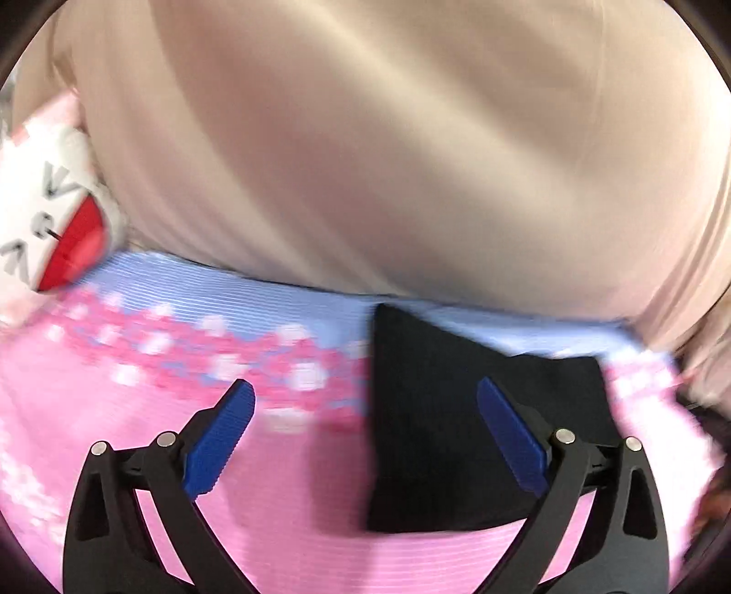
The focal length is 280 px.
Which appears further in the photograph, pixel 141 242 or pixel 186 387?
pixel 141 242

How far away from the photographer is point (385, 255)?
29.0 cm

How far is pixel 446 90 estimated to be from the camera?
0.155m

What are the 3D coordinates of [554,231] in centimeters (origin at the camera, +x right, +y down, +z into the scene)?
(17.6, -6.1, 21.2)

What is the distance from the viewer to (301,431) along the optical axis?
0.223 meters

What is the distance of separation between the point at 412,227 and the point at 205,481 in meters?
0.235

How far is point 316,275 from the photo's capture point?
353mm

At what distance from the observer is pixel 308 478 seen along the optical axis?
18.8cm

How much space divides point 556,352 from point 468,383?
0.224 metres

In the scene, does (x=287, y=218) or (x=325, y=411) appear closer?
(x=325, y=411)

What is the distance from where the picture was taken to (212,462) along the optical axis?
0.069 metres

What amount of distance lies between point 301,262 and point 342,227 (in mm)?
88

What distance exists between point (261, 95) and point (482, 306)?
1.140 ft

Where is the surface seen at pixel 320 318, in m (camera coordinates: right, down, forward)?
(-0.054, 0.026, 0.344)

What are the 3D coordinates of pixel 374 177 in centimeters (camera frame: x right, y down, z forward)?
(0.8, -9.5, 21.0)

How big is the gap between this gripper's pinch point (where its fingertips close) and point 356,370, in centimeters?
16.5

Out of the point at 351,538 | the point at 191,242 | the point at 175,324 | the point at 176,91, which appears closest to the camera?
the point at 351,538

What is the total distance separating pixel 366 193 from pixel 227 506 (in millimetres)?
280

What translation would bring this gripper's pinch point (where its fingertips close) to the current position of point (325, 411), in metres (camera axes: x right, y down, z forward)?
(-0.036, 0.071, 0.114)

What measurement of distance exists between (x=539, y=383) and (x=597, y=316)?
0.236 meters

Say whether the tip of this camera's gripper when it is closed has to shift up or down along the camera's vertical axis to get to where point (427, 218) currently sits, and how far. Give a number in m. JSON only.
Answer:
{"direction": "up", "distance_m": 0.102}

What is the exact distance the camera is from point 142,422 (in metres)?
0.183

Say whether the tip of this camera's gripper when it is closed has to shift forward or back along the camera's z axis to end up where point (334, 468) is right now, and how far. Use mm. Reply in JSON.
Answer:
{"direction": "forward", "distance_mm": 69}

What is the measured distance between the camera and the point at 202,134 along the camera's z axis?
0.723ft

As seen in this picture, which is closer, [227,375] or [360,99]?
[360,99]

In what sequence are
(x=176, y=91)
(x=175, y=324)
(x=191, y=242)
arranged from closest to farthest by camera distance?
(x=176, y=91) → (x=175, y=324) → (x=191, y=242)

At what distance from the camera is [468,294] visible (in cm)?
31.6
